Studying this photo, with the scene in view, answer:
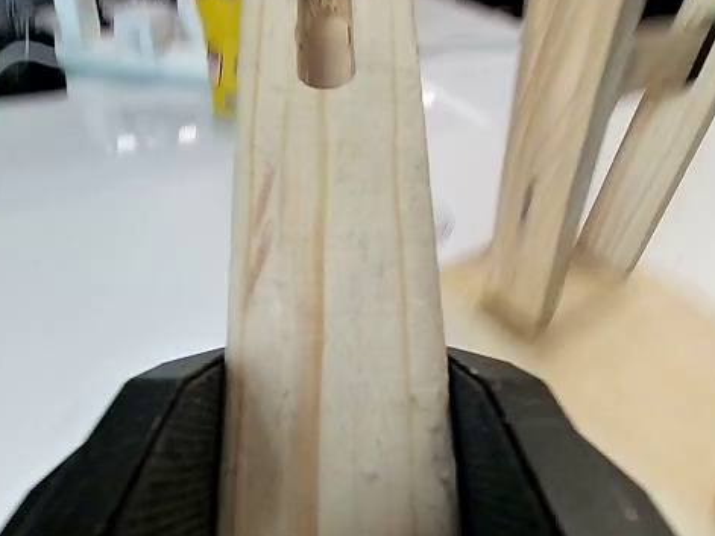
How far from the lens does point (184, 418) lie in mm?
66

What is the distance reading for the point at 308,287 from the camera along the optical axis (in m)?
0.090

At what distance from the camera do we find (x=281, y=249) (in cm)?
9.3

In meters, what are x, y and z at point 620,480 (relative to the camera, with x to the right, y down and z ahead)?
(0.032, 0.026, 0.055)

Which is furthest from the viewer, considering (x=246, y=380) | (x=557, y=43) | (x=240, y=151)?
(x=557, y=43)

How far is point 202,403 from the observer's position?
7.2 cm

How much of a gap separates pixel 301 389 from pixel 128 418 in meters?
0.030

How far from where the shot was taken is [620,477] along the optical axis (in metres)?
0.056

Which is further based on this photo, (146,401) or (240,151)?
(240,151)

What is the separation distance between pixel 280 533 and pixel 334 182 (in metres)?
0.069

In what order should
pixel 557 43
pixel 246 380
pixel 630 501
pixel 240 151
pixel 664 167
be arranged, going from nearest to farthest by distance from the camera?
pixel 630 501 < pixel 246 380 < pixel 240 151 < pixel 557 43 < pixel 664 167

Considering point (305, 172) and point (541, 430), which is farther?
point (305, 172)

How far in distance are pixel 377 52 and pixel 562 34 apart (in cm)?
12.2

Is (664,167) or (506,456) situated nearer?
(506,456)

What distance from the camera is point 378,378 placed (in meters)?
0.082

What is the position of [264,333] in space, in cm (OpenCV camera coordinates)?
(-1.8, 1.2, 8.6)

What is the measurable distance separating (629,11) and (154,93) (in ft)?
1.625

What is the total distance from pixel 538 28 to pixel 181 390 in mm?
208

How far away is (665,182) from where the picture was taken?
0.286 m

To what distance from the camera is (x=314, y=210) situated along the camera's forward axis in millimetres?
98

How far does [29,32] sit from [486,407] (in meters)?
0.789

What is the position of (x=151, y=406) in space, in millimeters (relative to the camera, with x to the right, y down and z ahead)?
(-30, 20, 63)

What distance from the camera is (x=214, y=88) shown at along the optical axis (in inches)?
19.89
